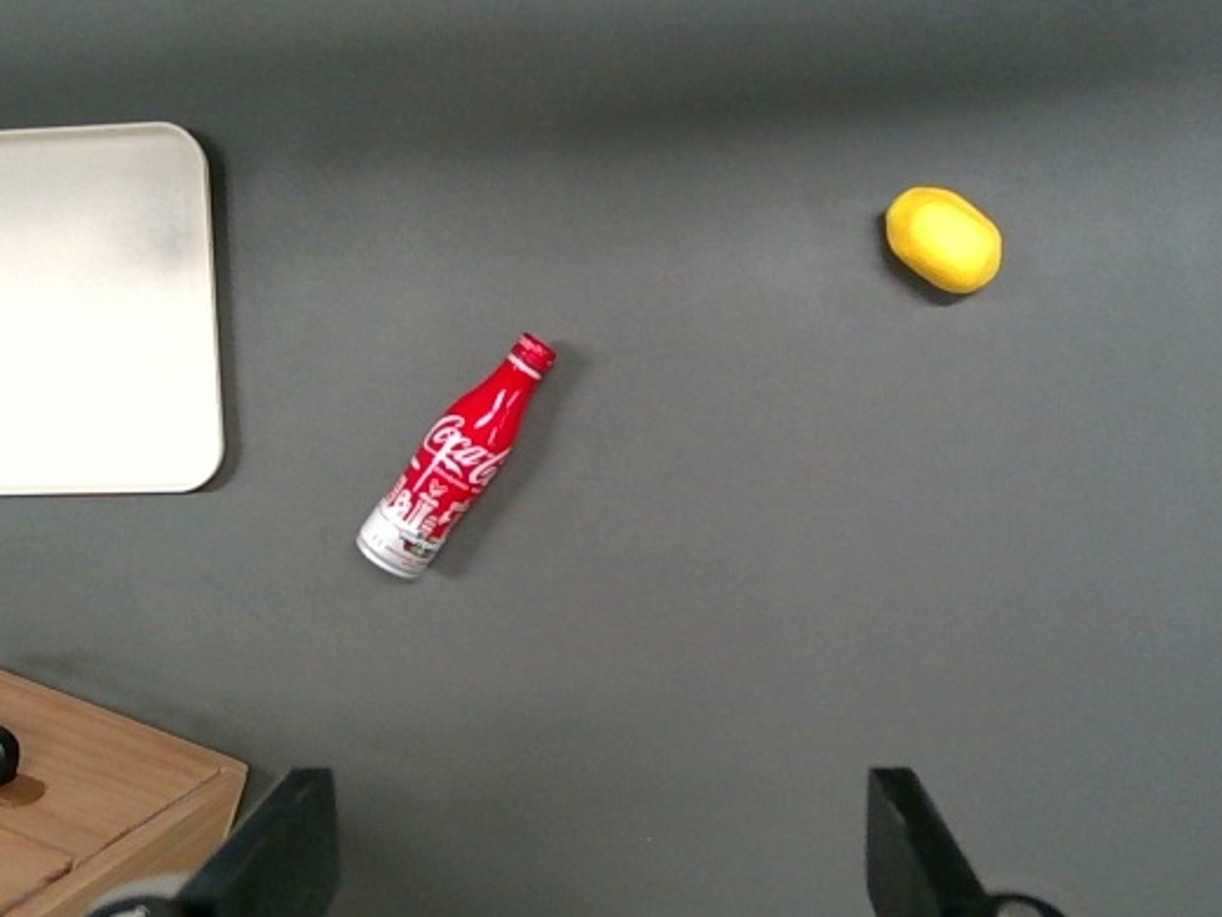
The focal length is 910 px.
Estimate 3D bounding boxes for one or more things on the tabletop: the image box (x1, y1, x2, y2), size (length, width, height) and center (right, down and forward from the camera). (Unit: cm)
- yellow lemon: [887, 188, 1002, 296]; [8.1, 5.5, 3.5]; [22.3, -14.7, 60.1] cm
- red coca-cola bottle: [357, 333, 556, 579]; [19.0, 5.2, 4.5]; [-10.1, -0.1, 63.9] cm

